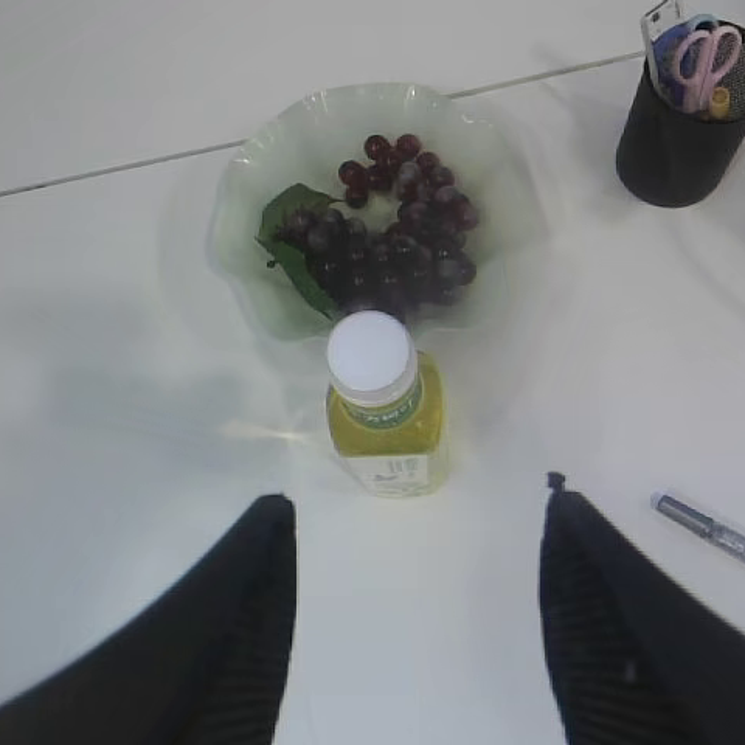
(1) The bottle at <387, 415> — depth, in cm?
Solution: 35.9 cm
(2) aligned with the bottle at <387, 415> within 4 cm? True or false?
Solution: false
